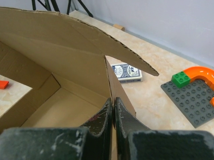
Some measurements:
Is distance camera to the grey studded plate @ (190,100) smaller than 10 in? (Y/N)
=> N.
From where this photo was taken, how far away is point (63,12)?
=> ~31.9 in.
What's the depth of the green brick @ (181,79) in this frame?
=> ~13.5 in.
Report the depth value at point (204,93).
=> ~12.8 in.
how about point (103,15), is it farther than 60 in from the camera
(Y/N)
=> N.
What is the distance between the grey studded plate @ (190,100) and the green brick @ (181,79), measured point to point?
=> ~2.1 in.
So how far is point (204,93) from point (156,90)?
=> ~4.4 in.
Say the depth of point (212,49).
=> ~14.5 in.
